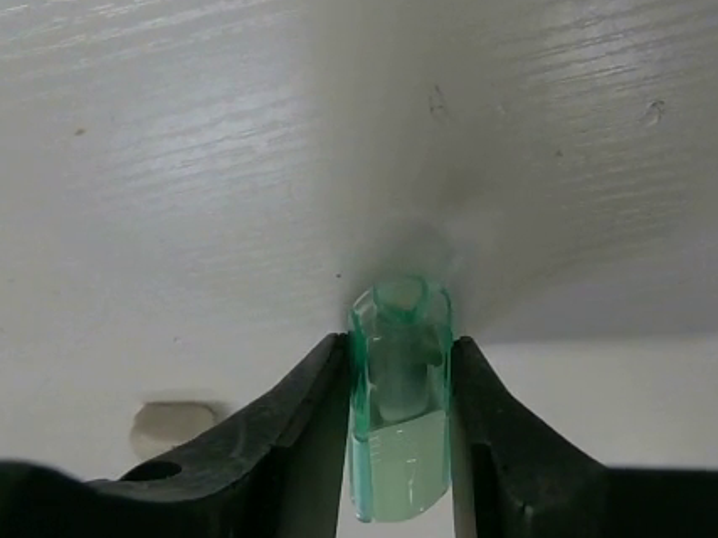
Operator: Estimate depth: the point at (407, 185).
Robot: 0.124 m
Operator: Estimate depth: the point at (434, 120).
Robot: 0.114 m
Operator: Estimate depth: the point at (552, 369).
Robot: 0.160 m
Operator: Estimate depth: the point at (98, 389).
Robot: 0.179 m
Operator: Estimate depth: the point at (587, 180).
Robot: 0.120 m
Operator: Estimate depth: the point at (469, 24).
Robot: 0.101 m
